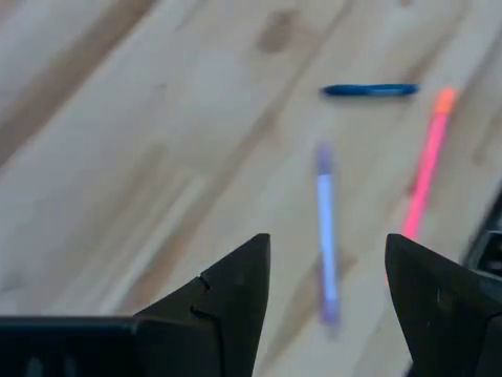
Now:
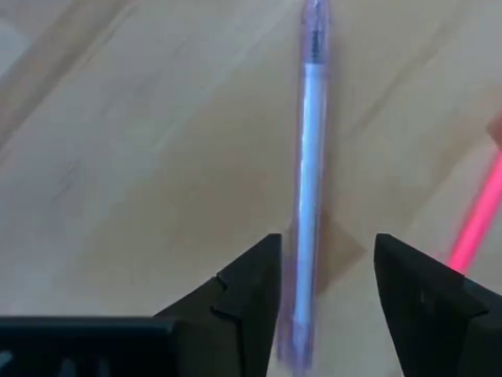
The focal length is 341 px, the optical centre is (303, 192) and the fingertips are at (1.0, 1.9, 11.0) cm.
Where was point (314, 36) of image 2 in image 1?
[323, 162]
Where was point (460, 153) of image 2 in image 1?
[393, 205]
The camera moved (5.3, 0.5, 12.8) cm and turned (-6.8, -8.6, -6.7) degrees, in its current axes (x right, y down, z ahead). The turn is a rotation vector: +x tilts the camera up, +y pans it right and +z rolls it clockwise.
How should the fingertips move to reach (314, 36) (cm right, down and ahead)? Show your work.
Same point in image 1: (323, 162)
Lens distortion: small
Corrected for the turn = (323, 162) rotated by (6.8, 8.6, 6.7) degrees = (382, 125)
Disparity in y = 125 − 36 = 89 px
Pixels from centre = 125 − 192 = -67 px
Depth = (focal length × move down − pixels from centre × move ahead) ÷ disparity = (341 × 0.5 − (-67) × 12.8) ÷ 89 = (170.5 − (-857.6)) ÷ 89 = 1028.1 ÷ 89 = 11.6 cm
Right of the camera = (x − centre x) × depth ÷ focal length = (314 − 303) × 11.6 ÷ 341 = 0.4 cm
Down from the camera = (y − centre y) × depth ÷ focal length = (36 − 192) × 11.6 ÷ 341 = -5.3 cm
Offset = (right, down, depth) − fingertips = (0.4, -5.3, 11.6) − (1.0, 1.9, 11.0) = (-0.6, -7.2, 0.6) cm
If I closed now, would that point be between the fingertips? no
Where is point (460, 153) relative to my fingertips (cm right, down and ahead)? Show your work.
Same point in image 1: (393, 205)
Lens distortion: small
Corrected for the turn = (393, 205) rotated by (6.8, 8.6, 6.7) degrees = (451, 178)
Disparity in y = 178 − 153 = 25 px
Pixels from centre = 178 − 192 = -14 px
Depth = (focal length × move down − pixels from centre × move ahead) ÷ disparity = (341 × 0.5 − (-14) × 12.8) ÷ 25 = (170.5 − (-179.2)) ÷ 25 = 349.7 ÷ 25 = 14.0 cm
Right of the camera = (x − centre x) × depth ÷ focal length = (460 − 303) × 14.0 ÷ 341 = 6.4 cm
Down from the camera = (y − centre y) × depth ÷ focal length = (153 − 192) × 14.0 ÷ 341 = -1.6 cm
Offset = (right, down, depth) − fingertips = (6.4, -1.6, 14.0) − (1.0, 1.9, 11.0) = (5.4, -3.5, 3.0) cm
If I closed now, would that point be between the fingertips? no
